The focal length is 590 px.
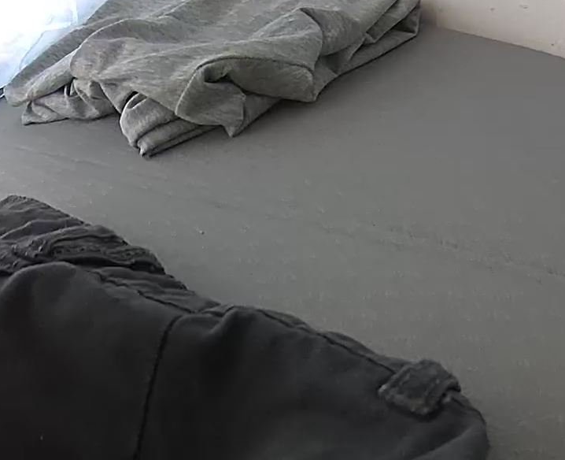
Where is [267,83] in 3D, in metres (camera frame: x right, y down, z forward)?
(-0.010, -0.085, 0.331)

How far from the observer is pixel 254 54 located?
32.0cm

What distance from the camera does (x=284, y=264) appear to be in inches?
9.26

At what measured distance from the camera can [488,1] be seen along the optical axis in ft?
1.247

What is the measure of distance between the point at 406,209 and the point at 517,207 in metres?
0.050

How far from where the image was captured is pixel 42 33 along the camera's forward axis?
0.520 m

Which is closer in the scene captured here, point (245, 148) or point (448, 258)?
point (448, 258)

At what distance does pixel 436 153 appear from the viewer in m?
0.284

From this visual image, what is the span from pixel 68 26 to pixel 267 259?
16.97 inches

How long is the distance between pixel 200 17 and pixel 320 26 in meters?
0.097

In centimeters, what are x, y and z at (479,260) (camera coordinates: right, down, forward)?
(7.7, 1.1, 21.9)

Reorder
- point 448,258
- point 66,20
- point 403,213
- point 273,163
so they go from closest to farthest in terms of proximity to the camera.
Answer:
point 448,258
point 403,213
point 273,163
point 66,20

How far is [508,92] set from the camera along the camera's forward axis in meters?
0.327

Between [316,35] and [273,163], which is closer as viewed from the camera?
[273,163]

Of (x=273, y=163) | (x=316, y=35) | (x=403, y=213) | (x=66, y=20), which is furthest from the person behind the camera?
(x=66, y=20)

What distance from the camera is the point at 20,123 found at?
433 mm

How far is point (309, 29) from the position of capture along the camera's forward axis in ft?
1.137

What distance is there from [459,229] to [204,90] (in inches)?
6.31

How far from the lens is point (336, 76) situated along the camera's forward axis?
14.49 inches

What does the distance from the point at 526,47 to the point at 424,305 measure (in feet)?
0.874

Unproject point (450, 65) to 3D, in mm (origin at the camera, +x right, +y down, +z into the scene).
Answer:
(108, -113, 366)

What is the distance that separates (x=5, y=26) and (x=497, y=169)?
46.7cm
